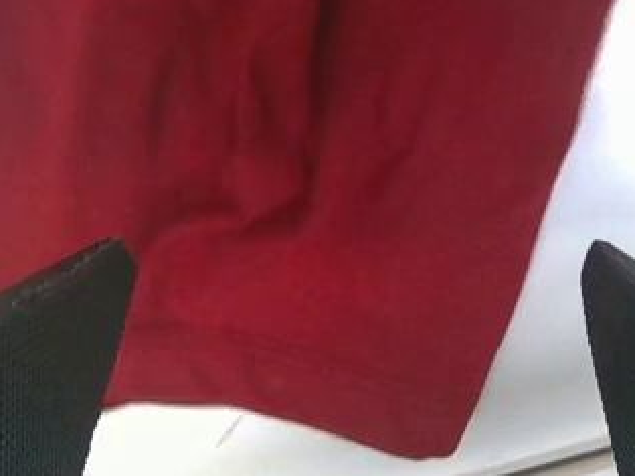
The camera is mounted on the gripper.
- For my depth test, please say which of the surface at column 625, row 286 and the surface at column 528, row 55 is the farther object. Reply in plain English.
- The surface at column 528, row 55 is the farther one.
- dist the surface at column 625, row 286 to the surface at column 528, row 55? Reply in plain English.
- roughly 123 mm
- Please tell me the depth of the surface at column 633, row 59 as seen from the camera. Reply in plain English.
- 228 mm from the camera.
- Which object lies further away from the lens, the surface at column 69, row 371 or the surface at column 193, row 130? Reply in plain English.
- The surface at column 193, row 130, it's more distant.
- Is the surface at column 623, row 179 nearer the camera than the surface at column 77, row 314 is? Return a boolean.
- false
